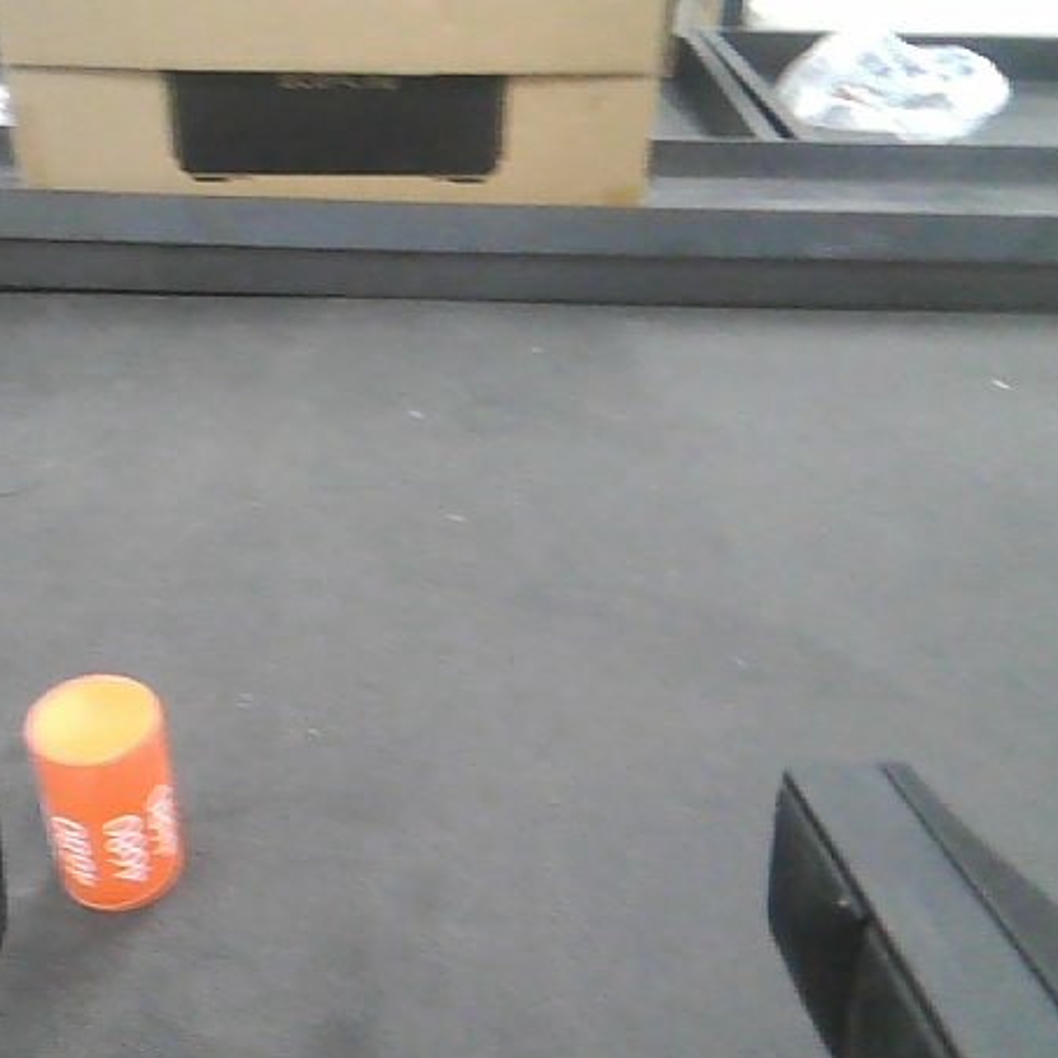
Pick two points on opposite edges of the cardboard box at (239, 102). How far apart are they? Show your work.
Physical size ≈ 45.2 cm
Edge pixels: (15, 102), (652, 102)
Apparent size = 652 − 15 = 637 px
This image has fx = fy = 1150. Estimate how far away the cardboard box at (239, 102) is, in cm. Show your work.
Depth = focal length × physical size ÷ apparent size = 1150 × 45.2 ÷ 637 = 81.6 cm
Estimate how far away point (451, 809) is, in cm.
47.7
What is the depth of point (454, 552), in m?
0.621
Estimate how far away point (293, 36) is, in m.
0.788
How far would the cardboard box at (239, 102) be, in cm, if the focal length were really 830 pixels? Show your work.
Depth = focal length × physical size ÷ apparent size = 830 × 45.2 ÷ 637 = 58.9 cm
